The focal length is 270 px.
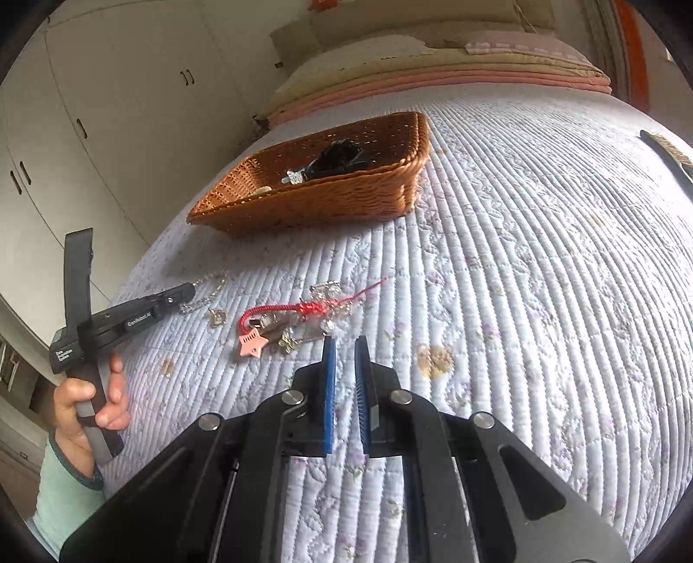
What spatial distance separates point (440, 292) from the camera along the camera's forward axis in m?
0.172

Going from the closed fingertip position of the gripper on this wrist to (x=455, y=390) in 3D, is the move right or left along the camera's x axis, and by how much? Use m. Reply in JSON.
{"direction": "right", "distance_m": 0.058}

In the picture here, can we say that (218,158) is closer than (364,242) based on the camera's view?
No

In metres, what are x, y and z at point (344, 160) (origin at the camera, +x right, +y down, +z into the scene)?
(-0.001, -0.134, 0.274)

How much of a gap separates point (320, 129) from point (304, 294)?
2.022 ft

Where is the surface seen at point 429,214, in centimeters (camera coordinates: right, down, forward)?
(7.9, -6.3, 23.5)

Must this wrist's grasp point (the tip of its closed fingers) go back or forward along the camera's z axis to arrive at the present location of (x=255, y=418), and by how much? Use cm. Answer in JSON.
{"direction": "back", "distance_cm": 6.2}

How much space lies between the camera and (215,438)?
0.056 metres

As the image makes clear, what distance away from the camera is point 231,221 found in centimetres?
27.6

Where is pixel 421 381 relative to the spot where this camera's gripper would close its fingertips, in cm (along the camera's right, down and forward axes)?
(4.1, 1.8, 0.6)

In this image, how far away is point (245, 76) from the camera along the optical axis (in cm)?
147.6

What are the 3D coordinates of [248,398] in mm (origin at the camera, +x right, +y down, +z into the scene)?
(-67, 80, 163)

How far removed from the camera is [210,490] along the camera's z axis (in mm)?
43

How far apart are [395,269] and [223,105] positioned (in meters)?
2.012

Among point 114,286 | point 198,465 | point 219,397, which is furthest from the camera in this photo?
point 114,286

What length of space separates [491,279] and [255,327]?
180 millimetres

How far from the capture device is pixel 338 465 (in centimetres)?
11.7

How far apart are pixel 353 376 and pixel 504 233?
16.1 cm

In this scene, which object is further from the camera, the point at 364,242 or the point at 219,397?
the point at 364,242

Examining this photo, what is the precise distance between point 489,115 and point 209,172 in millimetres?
1568

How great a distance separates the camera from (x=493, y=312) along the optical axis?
0.147m

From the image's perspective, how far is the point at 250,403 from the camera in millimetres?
160

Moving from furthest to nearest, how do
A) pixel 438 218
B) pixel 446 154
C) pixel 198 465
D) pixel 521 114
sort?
pixel 521 114 → pixel 446 154 → pixel 438 218 → pixel 198 465

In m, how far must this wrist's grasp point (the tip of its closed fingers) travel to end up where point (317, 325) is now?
0.063

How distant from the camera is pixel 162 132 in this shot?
1.046 meters

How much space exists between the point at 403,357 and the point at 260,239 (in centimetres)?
22.2
